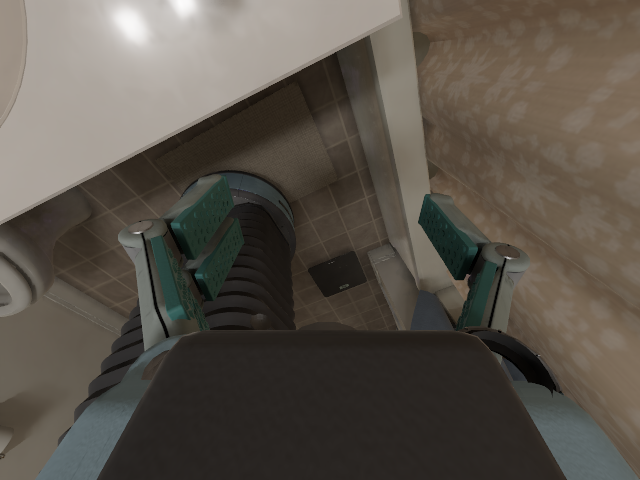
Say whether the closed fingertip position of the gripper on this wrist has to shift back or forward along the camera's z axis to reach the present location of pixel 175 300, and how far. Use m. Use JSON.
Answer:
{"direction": "back", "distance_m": 0.073}

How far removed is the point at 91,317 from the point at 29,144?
1.533 metres

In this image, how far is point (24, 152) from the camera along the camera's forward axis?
8.53 inches

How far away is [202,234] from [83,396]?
1663mm

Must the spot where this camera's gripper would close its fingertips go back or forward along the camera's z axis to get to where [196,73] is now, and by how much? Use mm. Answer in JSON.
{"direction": "forward", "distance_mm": 69}

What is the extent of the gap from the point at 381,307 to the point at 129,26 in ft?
6.026

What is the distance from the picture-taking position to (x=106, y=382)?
0.472 meters

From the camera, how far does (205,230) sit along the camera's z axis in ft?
0.343

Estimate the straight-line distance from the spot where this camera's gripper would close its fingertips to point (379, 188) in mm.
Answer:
1031

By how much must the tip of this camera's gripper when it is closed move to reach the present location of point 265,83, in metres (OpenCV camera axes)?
(-0.052, -0.125, 0.080)

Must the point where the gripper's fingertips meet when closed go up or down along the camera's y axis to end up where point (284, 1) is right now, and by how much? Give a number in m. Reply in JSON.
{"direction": "up", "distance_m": 0.168}

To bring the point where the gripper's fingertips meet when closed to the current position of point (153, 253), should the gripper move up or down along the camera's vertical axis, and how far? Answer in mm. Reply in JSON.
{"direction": "down", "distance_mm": 18}

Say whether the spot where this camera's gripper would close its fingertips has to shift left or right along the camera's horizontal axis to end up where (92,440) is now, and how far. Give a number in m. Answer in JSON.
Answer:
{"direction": "left", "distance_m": 0.036}

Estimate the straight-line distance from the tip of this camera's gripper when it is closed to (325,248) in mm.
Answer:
1230

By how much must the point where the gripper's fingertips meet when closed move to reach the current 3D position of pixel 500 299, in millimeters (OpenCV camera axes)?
(52, 32, -58)

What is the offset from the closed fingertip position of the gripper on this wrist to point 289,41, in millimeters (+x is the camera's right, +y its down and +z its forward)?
(-29, -150, 65)

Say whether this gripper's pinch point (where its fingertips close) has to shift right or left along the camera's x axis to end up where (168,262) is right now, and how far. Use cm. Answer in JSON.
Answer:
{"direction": "left", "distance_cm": 4.9}

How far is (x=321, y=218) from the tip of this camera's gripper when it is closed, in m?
1.107

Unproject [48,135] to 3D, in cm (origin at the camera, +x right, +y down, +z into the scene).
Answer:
(-24.0, -9.2, 21.2)

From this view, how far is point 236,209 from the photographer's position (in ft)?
2.741
